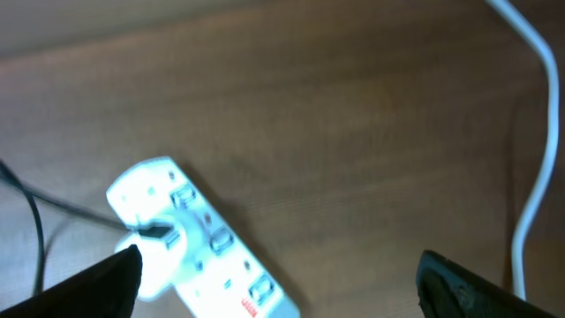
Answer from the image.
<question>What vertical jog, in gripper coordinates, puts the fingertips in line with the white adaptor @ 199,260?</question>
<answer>Down: 0.111 metres.</answer>
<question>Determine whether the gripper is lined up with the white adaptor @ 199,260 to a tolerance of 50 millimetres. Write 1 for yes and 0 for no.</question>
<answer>0</answer>
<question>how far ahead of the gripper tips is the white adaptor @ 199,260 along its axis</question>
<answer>Approx. 0.115 metres.</answer>
